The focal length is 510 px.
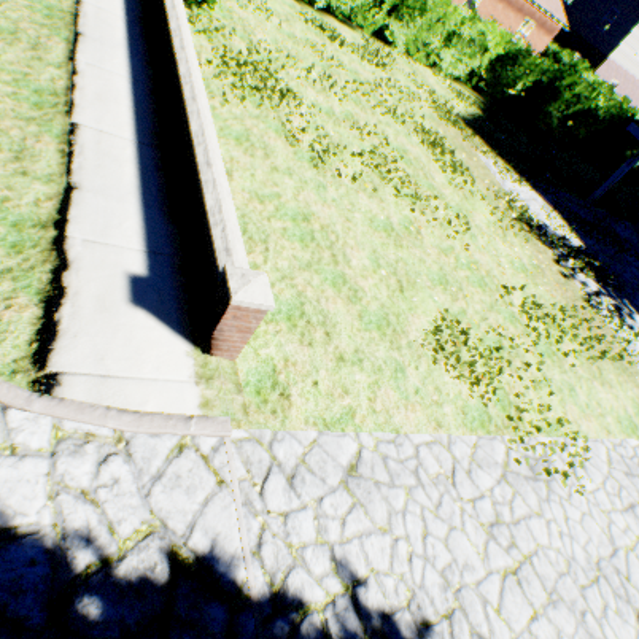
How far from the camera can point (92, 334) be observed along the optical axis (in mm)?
4645

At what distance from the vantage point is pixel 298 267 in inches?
283

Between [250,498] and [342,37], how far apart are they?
16732mm

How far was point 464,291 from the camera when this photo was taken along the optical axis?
9360 mm

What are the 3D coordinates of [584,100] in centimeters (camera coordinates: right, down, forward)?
(1243, -1025, 2448)

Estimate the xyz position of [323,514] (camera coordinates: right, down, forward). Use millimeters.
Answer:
(33, 1846, 4759)

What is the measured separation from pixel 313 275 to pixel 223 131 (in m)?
3.34

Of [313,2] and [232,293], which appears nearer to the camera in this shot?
[232,293]

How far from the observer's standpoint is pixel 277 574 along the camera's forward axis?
4.15 m

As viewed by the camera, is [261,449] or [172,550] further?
[261,449]

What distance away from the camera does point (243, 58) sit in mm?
11194

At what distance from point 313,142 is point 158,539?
8406mm

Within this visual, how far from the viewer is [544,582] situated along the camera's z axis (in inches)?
221

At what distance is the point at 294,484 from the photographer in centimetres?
482

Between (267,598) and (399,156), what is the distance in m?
10.5

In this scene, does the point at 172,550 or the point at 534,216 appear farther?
the point at 534,216

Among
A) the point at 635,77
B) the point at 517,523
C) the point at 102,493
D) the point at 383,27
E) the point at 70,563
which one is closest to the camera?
the point at 70,563

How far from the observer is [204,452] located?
453cm

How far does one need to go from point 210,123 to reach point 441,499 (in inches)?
220

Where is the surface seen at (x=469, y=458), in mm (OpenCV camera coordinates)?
(1874, 1751, 6361)

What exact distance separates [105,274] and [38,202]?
112cm

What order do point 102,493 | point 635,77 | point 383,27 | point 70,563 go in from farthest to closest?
point 635,77
point 383,27
point 102,493
point 70,563

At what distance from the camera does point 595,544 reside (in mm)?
6508
